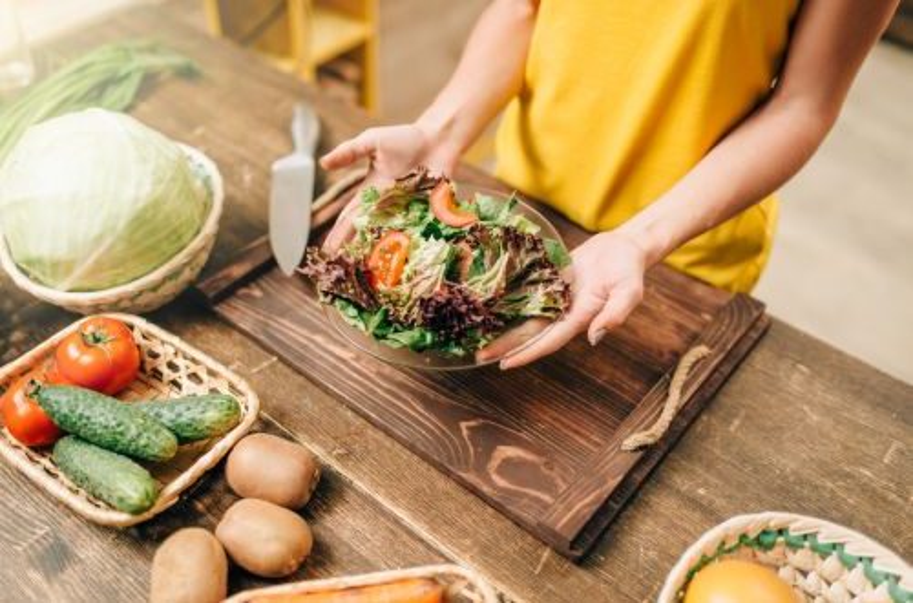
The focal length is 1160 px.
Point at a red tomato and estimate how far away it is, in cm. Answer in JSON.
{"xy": [99, 355], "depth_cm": 87.6}
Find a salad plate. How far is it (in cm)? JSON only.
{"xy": [440, 273], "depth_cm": 90.8}
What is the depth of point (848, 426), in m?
0.923
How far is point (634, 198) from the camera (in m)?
1.076
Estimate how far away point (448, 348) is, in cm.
89.3
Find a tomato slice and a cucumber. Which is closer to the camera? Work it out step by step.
Tomato slice: pixel (388, 260), depth ≈ 92.3 cm
Cucumber: pixel (106, 423), depth ≈ 83.7 cm
Comparison: 83.7 < 92.3
Closer to the camera: cucumber
